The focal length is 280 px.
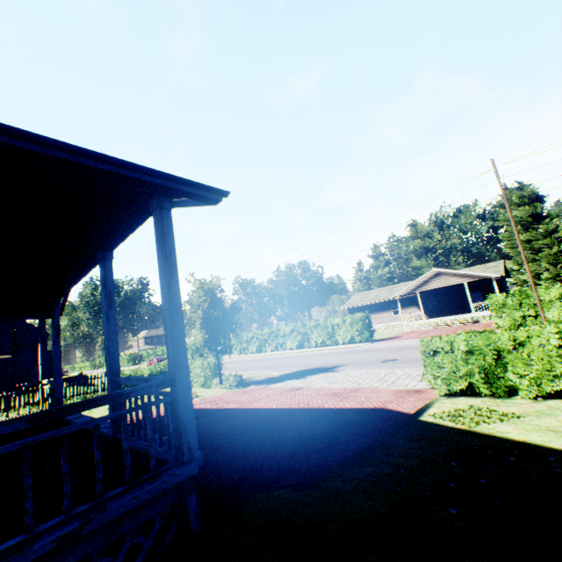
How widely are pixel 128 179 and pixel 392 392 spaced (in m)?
10.3

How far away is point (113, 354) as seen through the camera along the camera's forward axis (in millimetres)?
5227

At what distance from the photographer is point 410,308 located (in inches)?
1543

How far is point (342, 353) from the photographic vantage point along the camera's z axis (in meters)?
23.6

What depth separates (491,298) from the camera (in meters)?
21.6

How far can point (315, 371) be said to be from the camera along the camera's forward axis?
17.3m

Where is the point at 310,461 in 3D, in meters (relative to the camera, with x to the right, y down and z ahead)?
(0.51, 3.16, 4.91)

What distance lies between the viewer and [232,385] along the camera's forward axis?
15852 mm

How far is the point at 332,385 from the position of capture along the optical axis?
42.3 ft

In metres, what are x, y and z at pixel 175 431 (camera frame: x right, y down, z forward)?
(-1.27, 1.81, 3.37)

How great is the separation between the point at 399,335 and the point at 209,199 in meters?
30.6

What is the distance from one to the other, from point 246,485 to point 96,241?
475 cm

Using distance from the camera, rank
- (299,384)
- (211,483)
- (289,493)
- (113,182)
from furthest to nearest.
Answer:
(299,384)
(211,483)
(289,493)
(113,182)

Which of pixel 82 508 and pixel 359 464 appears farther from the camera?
pixel 359 464

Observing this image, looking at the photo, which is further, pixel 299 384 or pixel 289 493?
pixel 299 384

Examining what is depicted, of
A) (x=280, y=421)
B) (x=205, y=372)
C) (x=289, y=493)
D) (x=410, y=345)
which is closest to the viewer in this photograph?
(x=289, y=493)

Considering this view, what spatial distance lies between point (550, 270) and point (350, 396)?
58721 millimetres

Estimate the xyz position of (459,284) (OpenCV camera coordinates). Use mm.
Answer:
(21105, 363, 33188)

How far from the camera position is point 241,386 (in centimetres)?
1573

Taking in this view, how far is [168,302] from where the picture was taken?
3.62 m

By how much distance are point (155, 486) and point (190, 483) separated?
0.50 m

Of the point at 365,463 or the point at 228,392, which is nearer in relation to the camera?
the point at 365,463

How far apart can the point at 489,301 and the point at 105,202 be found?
83.7ft
